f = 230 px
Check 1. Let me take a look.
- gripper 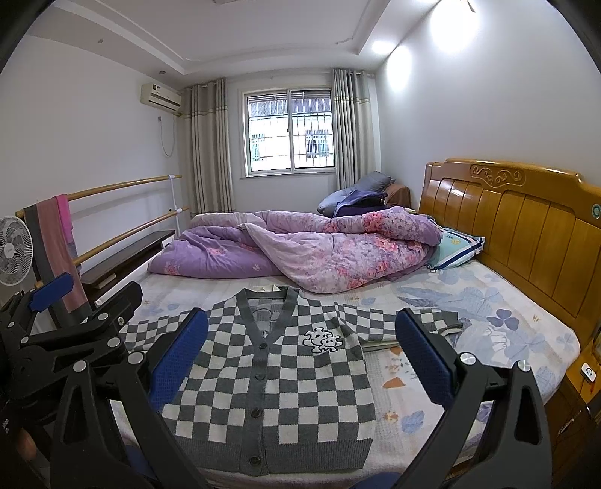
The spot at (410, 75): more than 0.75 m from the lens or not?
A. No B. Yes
B. Yes
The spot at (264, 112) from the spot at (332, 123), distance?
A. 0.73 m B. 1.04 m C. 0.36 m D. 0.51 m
B. 1.04 m
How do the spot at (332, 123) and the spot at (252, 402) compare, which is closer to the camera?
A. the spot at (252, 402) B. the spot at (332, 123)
A. the spot at (252, 402)
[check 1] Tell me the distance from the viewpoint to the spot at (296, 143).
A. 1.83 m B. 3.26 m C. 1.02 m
B. 3.26 m
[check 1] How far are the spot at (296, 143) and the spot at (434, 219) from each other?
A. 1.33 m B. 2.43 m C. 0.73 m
B. 2.43 m
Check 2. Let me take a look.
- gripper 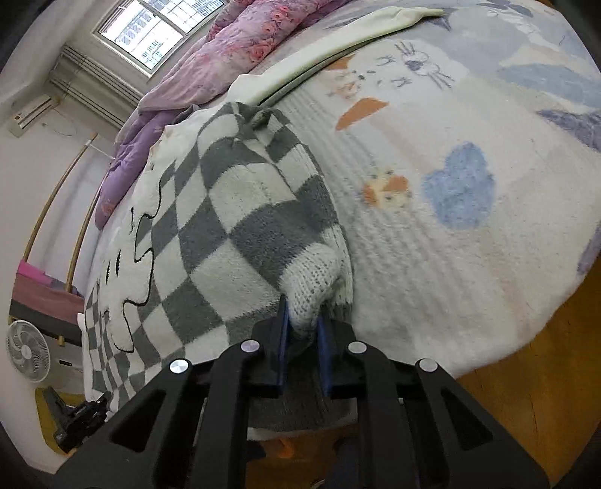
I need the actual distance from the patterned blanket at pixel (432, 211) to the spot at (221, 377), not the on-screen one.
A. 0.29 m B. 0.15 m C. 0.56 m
B. 0.15 m
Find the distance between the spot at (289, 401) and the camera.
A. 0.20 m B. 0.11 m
B. 0.11 m
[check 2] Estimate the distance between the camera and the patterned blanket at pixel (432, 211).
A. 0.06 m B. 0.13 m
B. 0.13 m
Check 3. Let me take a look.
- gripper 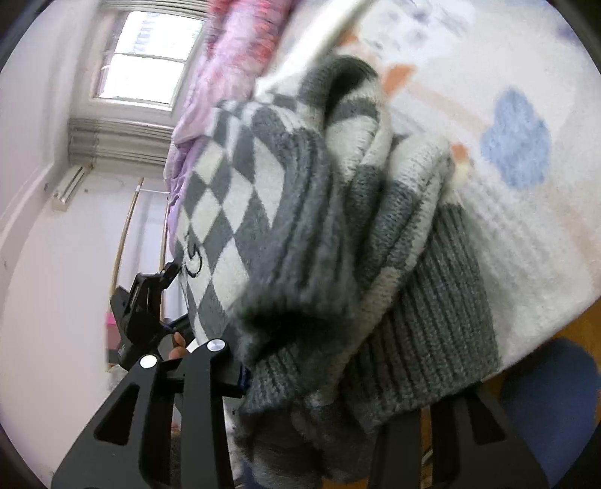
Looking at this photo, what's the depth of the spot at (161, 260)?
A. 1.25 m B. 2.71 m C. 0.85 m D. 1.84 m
D. 1.84 m
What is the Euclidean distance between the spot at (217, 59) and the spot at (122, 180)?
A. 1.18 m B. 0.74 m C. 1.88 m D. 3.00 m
D. 3.00 m
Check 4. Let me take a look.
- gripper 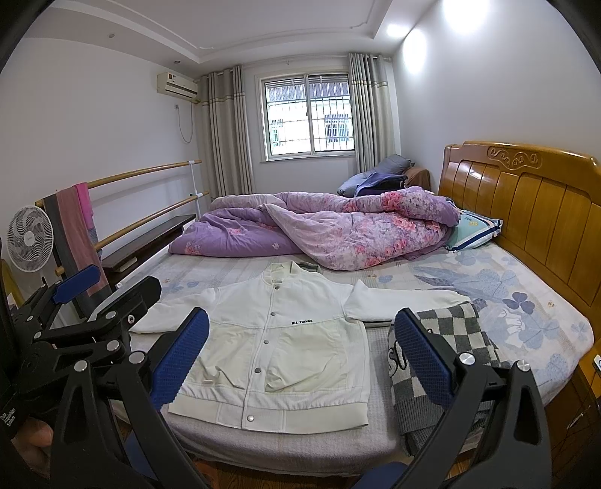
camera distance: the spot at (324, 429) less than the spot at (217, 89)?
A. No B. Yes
B. Yes
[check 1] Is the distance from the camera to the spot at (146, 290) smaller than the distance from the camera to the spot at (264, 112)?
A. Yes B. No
A. Yes
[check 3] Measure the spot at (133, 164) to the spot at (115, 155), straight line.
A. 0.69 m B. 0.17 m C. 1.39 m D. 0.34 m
D. 0.34 m
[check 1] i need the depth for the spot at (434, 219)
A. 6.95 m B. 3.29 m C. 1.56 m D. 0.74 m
C. 1.56 m
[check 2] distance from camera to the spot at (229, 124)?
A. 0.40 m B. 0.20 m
B. 0.20 m
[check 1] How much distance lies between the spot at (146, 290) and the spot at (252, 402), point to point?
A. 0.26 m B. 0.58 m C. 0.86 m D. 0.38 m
C. 0.86 m
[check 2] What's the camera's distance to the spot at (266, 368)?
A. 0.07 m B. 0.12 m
A. 0.07 m
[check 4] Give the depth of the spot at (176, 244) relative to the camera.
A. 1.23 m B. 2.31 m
A. 1.23 m
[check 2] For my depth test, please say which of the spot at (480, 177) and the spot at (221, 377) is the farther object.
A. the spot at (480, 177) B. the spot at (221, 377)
A. the spot at (480, 177)
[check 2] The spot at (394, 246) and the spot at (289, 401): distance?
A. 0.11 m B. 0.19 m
A. 0.11 m
